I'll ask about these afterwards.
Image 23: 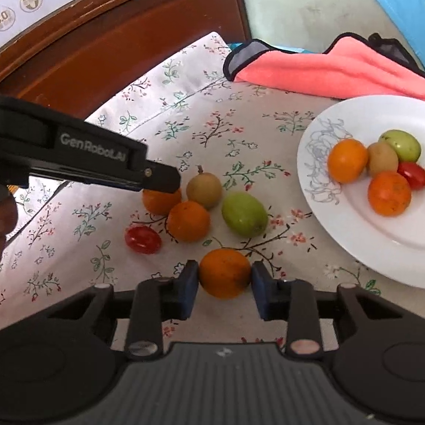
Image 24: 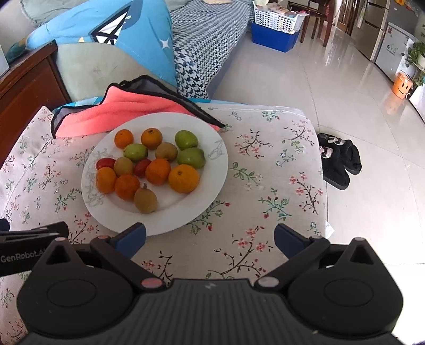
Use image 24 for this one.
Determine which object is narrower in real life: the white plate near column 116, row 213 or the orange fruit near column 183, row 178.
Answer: orange fruit
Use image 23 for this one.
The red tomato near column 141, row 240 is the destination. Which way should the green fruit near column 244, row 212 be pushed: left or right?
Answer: left
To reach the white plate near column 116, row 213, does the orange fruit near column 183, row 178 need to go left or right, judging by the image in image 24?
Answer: left
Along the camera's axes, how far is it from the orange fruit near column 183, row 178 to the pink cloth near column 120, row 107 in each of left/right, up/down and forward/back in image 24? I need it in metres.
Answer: left: 0.127, up: 0.124, forward: 0.087
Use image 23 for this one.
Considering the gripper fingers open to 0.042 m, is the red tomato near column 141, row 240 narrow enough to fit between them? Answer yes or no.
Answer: Yes.
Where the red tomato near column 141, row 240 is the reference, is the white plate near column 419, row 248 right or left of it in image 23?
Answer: right
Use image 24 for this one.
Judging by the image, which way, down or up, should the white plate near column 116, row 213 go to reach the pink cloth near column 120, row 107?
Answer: up
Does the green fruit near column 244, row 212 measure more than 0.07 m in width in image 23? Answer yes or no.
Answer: No.
